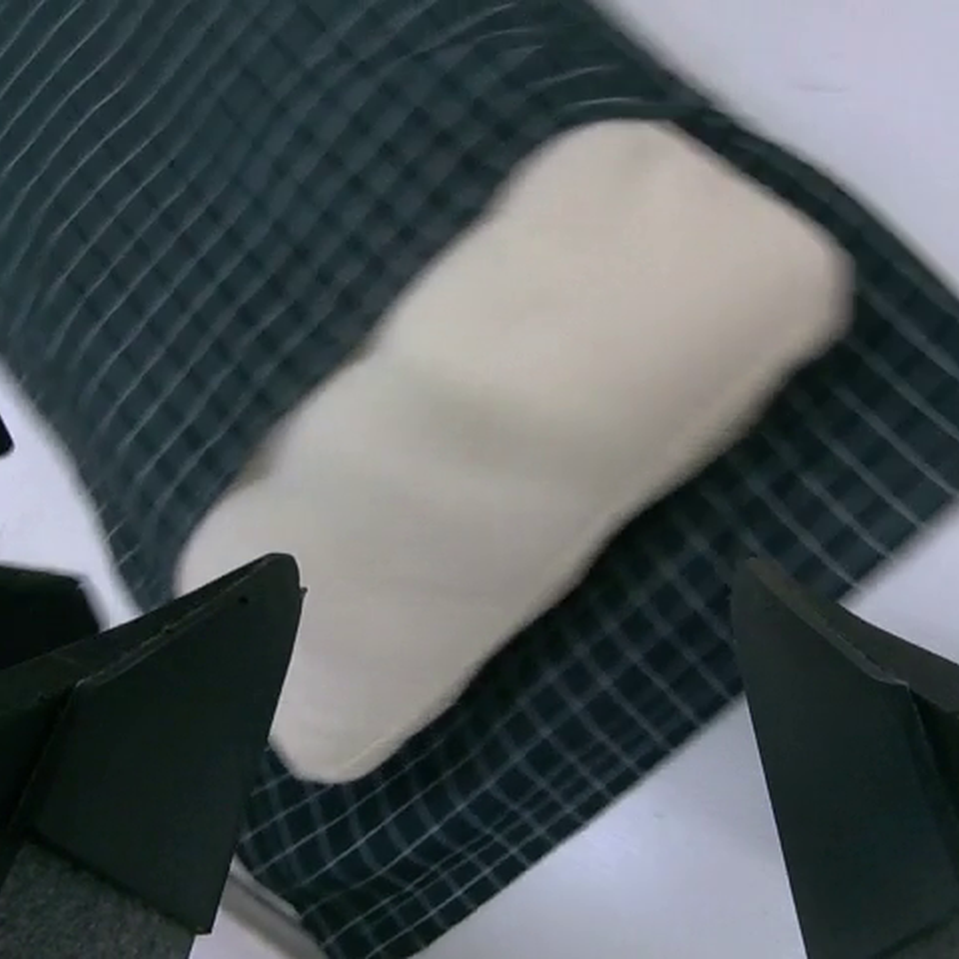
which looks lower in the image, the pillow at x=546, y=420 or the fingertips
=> the fingertips
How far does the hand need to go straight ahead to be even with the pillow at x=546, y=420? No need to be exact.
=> 11 centimetres
